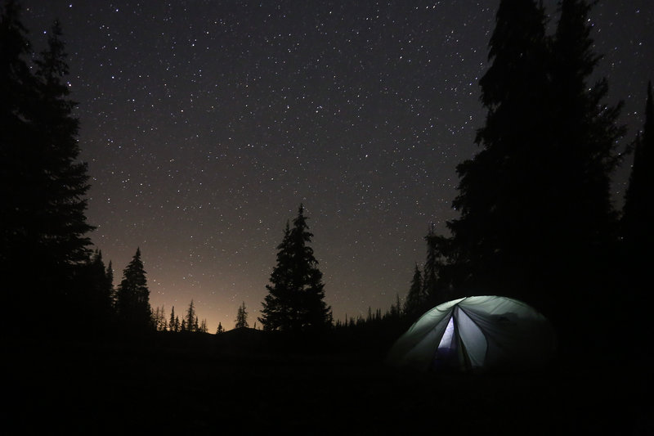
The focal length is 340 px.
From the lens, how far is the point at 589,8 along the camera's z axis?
522 inches

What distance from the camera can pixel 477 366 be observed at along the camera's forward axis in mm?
7879

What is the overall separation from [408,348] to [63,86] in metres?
20.5

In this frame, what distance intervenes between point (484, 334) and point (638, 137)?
106 feet

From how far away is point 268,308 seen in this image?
1003 inches

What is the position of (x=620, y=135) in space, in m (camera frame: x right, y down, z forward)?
(11.56, -3.26, 13.41)

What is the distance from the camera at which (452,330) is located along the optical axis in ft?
28.4

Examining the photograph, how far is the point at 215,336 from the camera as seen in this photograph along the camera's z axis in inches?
1234

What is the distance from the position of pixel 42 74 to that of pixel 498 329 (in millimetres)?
22287

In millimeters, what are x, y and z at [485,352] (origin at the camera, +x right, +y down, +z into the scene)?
(3720, 3153, 7992)

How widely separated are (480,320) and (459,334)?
2.12 ft

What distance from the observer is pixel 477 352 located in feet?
26.5

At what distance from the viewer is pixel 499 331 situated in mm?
8188

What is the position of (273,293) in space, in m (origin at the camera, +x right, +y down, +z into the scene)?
(-4.04, 5.68, 25.66)

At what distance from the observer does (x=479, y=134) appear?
1267 cm

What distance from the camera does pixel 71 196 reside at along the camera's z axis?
18.3 meters
